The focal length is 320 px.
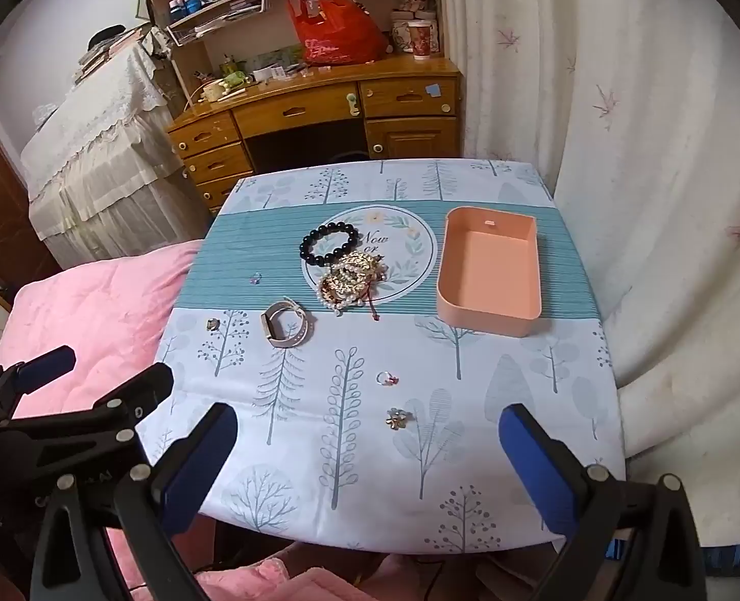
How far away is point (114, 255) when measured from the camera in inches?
55.65

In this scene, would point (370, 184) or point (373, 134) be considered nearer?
point (370, 184)

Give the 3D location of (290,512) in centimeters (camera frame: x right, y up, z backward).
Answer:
(-8.6, -23.0, -27.5)

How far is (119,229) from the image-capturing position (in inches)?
50.46

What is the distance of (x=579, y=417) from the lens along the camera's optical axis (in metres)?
0.286

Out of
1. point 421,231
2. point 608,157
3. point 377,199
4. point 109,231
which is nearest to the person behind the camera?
point 608,157

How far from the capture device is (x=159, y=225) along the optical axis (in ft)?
4.293

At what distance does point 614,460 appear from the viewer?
0.805 feet

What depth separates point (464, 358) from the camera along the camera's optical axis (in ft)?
1.157

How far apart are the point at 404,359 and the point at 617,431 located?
290mm

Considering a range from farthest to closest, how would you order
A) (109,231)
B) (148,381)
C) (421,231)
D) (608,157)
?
(109,231), (421,231), (608,157), (148,381)

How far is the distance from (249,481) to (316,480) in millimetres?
84

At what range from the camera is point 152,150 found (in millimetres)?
1042

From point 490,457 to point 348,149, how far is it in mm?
1457

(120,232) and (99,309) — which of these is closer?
(99,309)

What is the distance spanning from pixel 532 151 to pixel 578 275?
37.7 cm

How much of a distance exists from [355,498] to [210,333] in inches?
12.28

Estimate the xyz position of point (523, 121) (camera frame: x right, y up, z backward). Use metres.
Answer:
(0.366, 0.435, -0.596)

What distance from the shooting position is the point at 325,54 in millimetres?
923

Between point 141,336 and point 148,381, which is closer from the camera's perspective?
point 148,381

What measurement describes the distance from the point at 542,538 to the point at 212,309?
545 millimetres

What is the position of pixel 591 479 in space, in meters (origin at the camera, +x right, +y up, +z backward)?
(0.061, -0.048, -0.059)

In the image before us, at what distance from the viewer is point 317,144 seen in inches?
54.56
